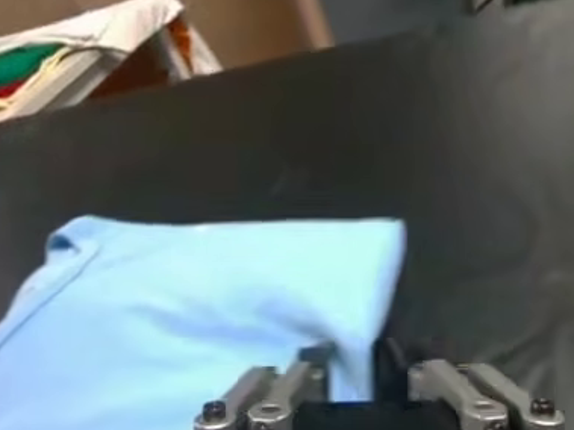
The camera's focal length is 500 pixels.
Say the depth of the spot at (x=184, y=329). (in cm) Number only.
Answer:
29.1
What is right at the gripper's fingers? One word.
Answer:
Fabric
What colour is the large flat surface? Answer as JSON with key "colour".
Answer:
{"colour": "black"}
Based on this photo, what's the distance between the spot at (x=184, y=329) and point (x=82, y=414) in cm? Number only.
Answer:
6.7
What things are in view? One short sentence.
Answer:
A light blue piece of fabric, a black surface, a metal gripper, and a pale container with colourful cloth-like items are in view.
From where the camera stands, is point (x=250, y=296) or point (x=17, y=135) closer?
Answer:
point (x=250, y=296)
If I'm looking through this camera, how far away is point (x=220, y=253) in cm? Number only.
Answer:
32.5
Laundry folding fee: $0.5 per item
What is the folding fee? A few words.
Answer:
$0.5 per item
